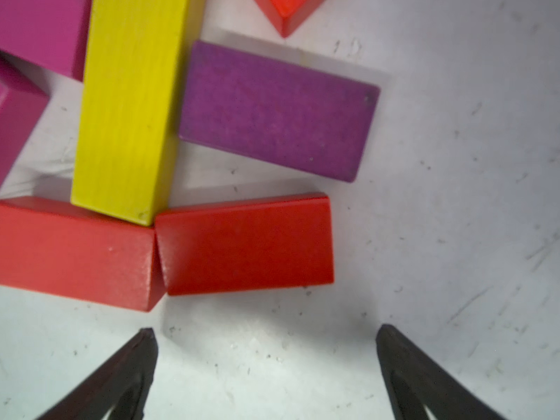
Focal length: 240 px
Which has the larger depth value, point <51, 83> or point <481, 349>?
point <481, 349>

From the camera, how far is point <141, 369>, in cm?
8.5 cm

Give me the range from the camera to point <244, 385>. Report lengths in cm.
10.8 cm

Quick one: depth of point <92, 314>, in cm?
10.1 cm

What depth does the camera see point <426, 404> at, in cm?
7.1 cm

